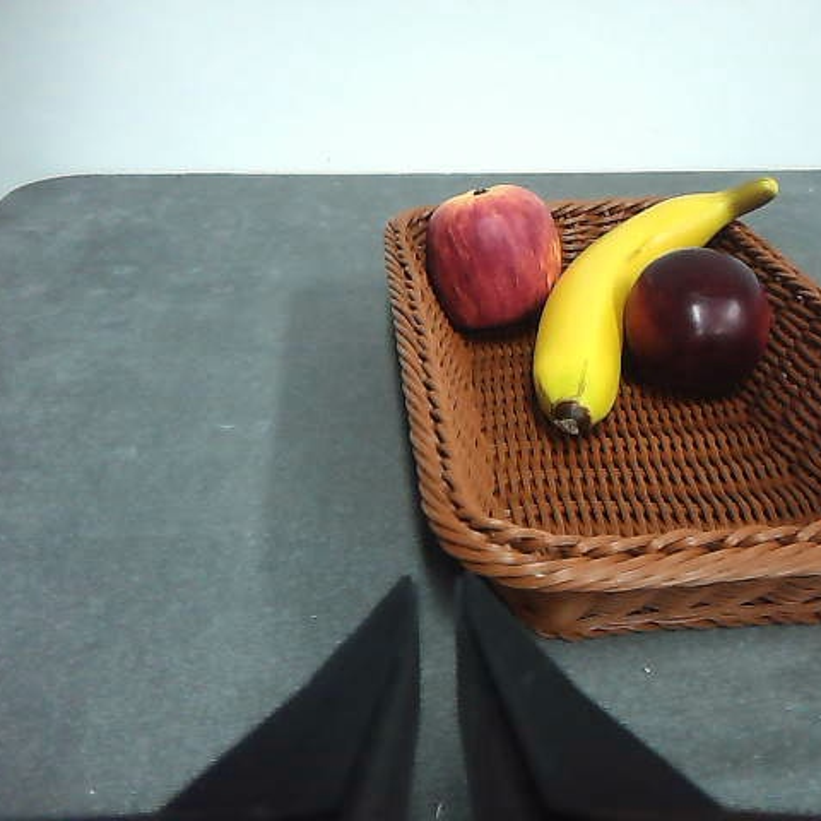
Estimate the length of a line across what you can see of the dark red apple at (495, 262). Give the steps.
Actual span ≈ 7.1 cm
Endpoints: (477, 188), (510, 323)
Span in the image = sqrt((510 - 477)^2 + (323 - 188)^2) = 139 px
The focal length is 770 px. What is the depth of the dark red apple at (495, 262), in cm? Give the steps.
Depth = focal length * actual span / span in the image = 770 * 7.1 / 139 = 39.3 cm
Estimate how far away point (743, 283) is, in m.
0.35
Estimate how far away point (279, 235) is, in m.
0.57
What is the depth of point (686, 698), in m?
0.24
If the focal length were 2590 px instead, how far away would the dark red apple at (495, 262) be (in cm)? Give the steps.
Depth = focal length * actual span / span in the image = 2590 * 7.1 / 139 = 132.3 cm
